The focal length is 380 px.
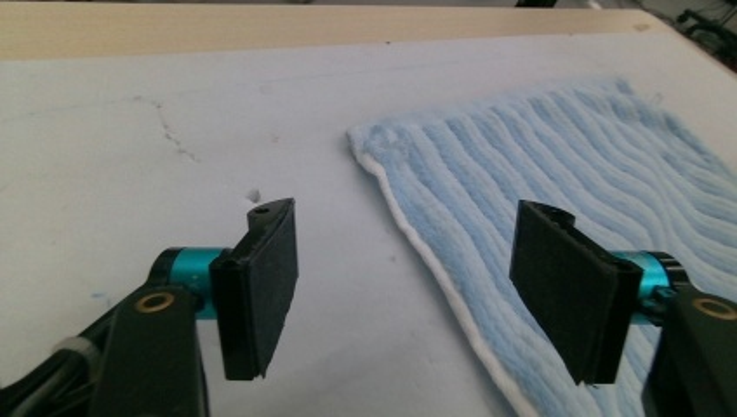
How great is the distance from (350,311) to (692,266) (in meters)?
0.19

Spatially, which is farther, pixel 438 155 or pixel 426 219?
pixel 438 155

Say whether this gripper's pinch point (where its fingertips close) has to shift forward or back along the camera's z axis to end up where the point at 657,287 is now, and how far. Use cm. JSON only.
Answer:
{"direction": "back", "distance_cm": 4.3}

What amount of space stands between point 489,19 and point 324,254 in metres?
0.29

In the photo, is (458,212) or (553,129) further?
(553,129)

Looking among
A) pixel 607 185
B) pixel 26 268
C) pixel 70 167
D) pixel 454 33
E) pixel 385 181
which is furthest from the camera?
pixel 454 33

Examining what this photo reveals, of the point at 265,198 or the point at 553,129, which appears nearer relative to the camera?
the point at 265,198

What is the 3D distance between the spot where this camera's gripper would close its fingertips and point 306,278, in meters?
0.04

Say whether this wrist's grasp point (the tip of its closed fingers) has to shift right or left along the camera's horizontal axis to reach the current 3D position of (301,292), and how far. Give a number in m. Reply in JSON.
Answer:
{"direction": "left", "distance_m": 0.033}

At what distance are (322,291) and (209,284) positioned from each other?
0.06 m

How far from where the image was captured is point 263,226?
3.34 inches

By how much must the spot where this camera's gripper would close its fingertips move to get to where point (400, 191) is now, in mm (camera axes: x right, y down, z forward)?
(5, -15, 56)

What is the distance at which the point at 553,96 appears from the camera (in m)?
0.26

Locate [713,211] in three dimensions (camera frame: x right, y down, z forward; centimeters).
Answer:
(21.4, 0.2, 23.2)

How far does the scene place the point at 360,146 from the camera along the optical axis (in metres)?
0.18

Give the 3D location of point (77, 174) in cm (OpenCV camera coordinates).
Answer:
(-10.3, -1.2, 13.2)

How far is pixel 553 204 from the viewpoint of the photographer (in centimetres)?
19.4

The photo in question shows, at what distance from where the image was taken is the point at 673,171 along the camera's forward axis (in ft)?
0.81

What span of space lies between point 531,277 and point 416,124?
0.12 m

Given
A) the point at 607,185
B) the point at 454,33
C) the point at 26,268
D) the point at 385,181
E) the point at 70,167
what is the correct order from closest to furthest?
1. the point at 26,268
2. the point at 70,167
3. the point at 385,181
4. the point at 607,185
5. the point at 454,33

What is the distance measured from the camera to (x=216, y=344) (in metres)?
0.09

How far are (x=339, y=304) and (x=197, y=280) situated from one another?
0.07m

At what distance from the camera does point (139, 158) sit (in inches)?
5.61

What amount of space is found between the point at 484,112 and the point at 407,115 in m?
0.05

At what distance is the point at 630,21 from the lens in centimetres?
42.7

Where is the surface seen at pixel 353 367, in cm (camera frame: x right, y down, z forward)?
(-0.5, 5.1, 12.0)

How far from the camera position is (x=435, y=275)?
0.15 meters
